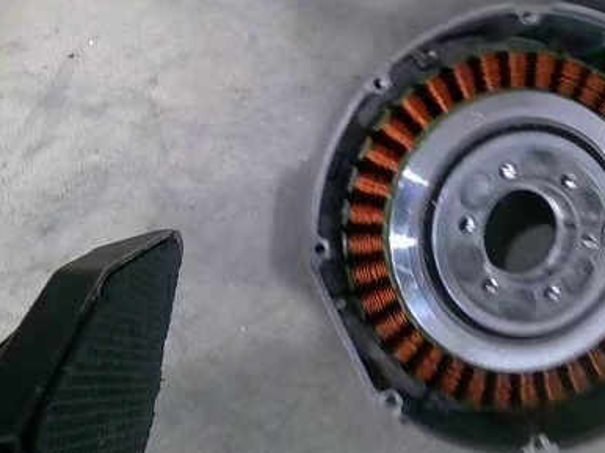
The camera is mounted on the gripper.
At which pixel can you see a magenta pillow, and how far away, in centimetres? I can't tell, because I don't see any magenta pillow.
Give the pixel coordinates of the motor housing. <387, 223>
